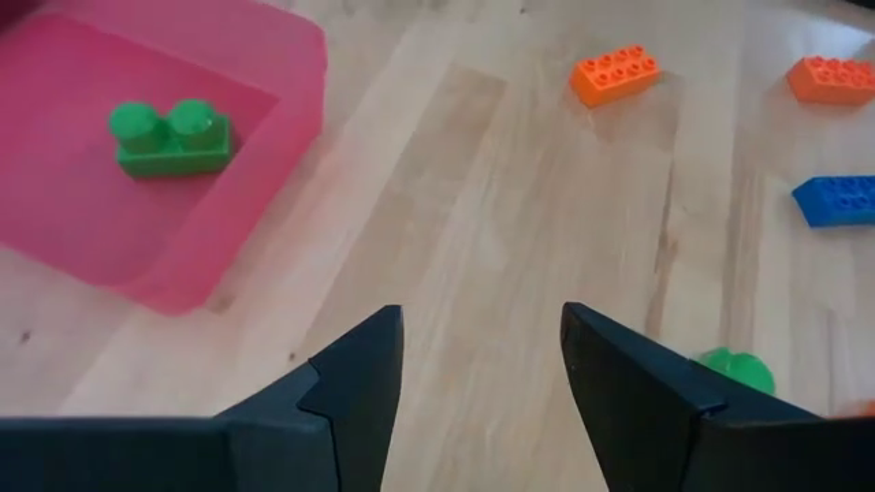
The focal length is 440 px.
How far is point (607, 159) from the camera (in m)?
0.33
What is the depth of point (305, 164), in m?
0.30
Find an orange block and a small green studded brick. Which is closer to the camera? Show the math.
Orange block: at (611, 75), depth ~ 34.4 cm
Small green studded brick: at (174, 145), depth ~ 27.0 cm
Depths: 27.0 < 34.4
Answer: small green studded brick
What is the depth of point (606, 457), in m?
0.08
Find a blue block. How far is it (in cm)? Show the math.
Position in the image: (834, 197)
Edge pixels: (833, 176), (833, 226)
Size in pixels = 226 - 176 = 50 px
Physical size ~ 3.6 cm
Distance from the camera = focal length * physical size / size in pixels = 440 * 3.6 / 50 = 31.7 cm
